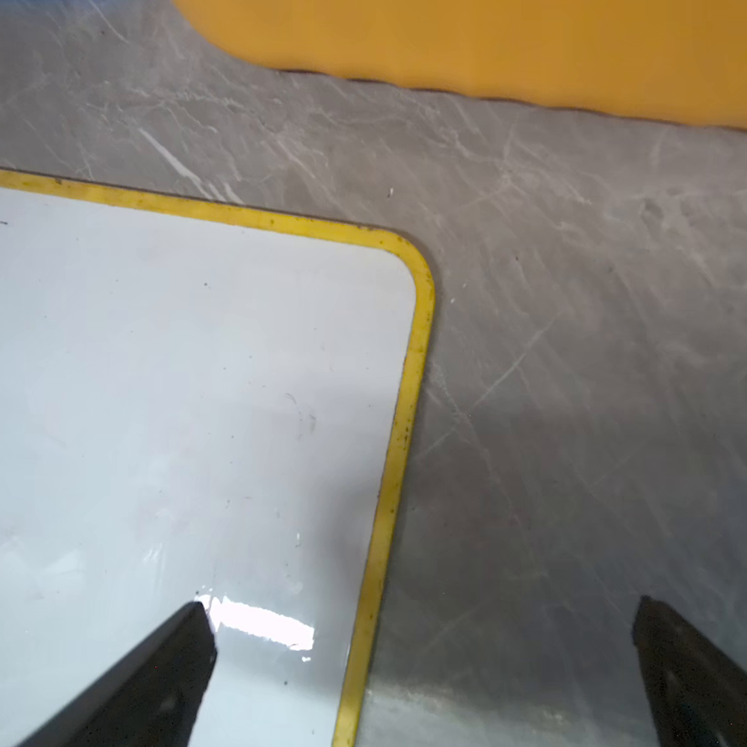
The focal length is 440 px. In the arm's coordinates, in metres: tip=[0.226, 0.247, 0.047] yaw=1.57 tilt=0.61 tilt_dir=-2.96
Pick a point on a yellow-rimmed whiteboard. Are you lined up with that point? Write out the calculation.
Yellow-rimmed whiteboard: pixel (121, 378)
Going straight down, the gripper lands at: (443, 578)
Offset right in the image: about -0.111 m
Offset up in the image: about 0.057 m
Image right, in the arm's axes = (cos(yaw), sin(yaw)) = (cos(1.57), sin(1.57)) = (0.001, 1.000)
Image up, in the arm's axes = (-sin(yaw), cos(yaw)) = (-1.000, 0.001)
Move = offset right * image right + offset up * image up = -0.111 * (0.001, 1.000) + 0.057 * (-1.000, 0.001) = (-0.057, -0.111) m
Target = tip + move = (0.226, 0.247) + (-0.057, -0.111) = (0.169, 0.136) m
Length of the move = sqrt((-0.057)^2 + (-0.111)^2) = 0.125 m
Lined up (within 0.02 m)? 0.125 >= 0.02, so no
